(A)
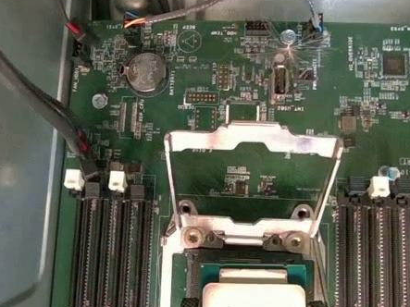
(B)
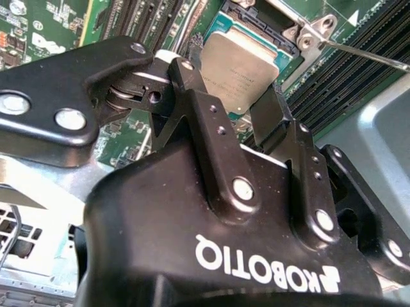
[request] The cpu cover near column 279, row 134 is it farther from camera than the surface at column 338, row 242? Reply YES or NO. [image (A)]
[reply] NO
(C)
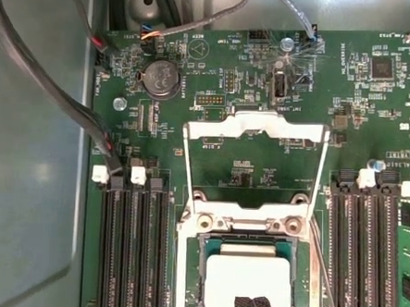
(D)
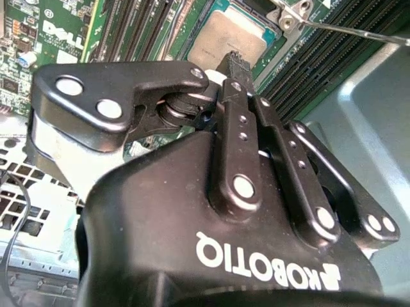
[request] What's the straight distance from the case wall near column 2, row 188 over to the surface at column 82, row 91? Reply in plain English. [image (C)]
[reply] Roughly 82 mm in a straight line.
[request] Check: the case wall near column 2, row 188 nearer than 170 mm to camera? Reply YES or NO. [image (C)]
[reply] YES
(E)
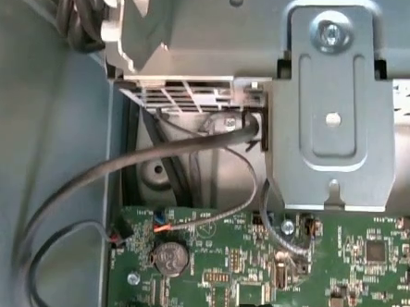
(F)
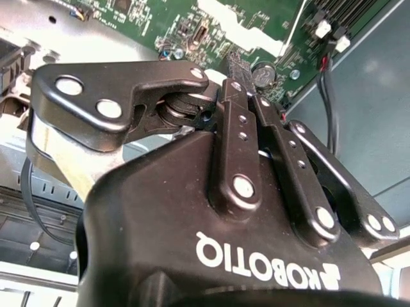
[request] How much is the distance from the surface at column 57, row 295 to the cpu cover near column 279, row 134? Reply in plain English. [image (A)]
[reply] Around 132 mm, point to point.
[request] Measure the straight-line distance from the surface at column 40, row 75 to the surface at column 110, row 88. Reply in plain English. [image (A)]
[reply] Straight line: 34 mm.
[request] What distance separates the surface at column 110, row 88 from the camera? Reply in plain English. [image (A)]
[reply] The camera is 187 mm from the surface at column 110, row 88.
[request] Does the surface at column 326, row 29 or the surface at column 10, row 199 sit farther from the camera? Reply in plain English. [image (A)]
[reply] The surface at column 326, row 29 is further away.
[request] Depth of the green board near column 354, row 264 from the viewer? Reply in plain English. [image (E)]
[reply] 222 mm, roughly.
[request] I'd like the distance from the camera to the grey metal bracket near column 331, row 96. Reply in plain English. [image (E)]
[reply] It's 149 mm away.
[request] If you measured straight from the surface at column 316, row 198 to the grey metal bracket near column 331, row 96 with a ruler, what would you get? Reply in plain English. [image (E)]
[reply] Roughly 41 mm.
